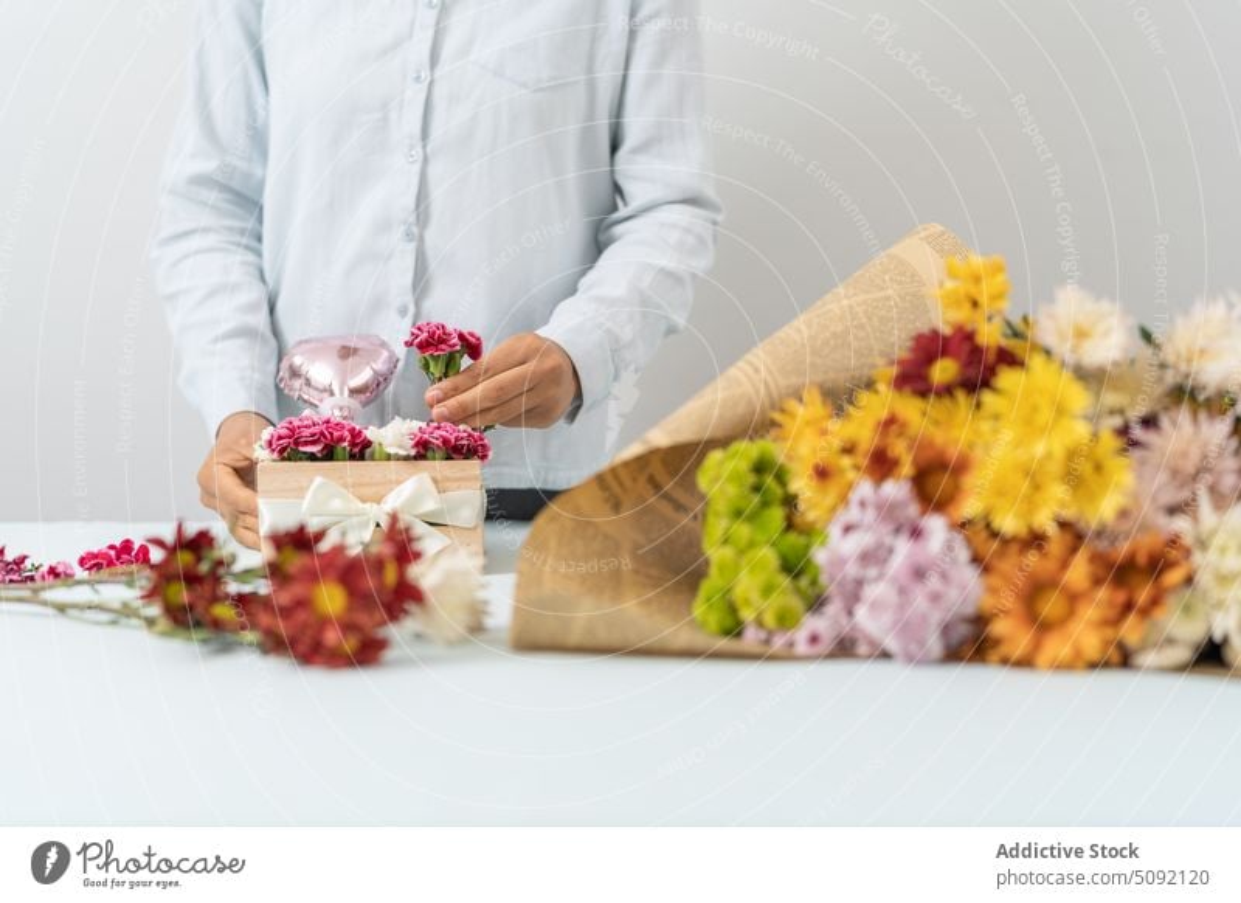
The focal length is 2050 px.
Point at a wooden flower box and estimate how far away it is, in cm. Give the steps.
Location: (368, 489)
Edges: (258, 483), (483, 497)
Size in the image = sqrt((483 - 258)^2 + (497 - 483)^2) = 225 px
Physical size ≈ 20.8 cm
Distance from the camera = focal length * physical size / size in the image = 2050 * 20.8 / 225 = 189.5 cm
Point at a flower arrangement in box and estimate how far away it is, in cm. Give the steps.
Location: (373, 456)
Edges: (273, 425), (481, 484)
Size in the image = sqrt((481 - 273)^2 + (484 - 425)^2) = 216 px
Physical size ≈ 20.0 cm
Distance from the camera = focal length * physical size / size in the image = 2050 * 20.0 / 216 = 189.8 cm
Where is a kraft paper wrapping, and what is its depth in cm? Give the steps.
Location: (656, 498)
Edges: (532, 647), (942, 228)
Size in the image = sqrt((942 - 532)^2 + (647 - 228)^2) = 586 px
Physical size ≈ 47.8 cm
Distance from the camera = focal length * physical size / size in the image = 2050 * 47.8 / 586 = 167.2 cm
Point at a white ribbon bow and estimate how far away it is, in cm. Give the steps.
Location: (376, 514)
Edges: (259, 514), (483, 509)
Size in the image = sqrt((483 - 259)^2 + (514 - 509)^2) = 224 px
Physical size ≈ 20.3 cm
Distance from the camera = focal length * physical size / size in the image = 2050 * 20.3 / 224 = 185.8 cm
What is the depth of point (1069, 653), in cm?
158.4
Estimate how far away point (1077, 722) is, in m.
1.493
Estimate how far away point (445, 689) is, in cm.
156.0
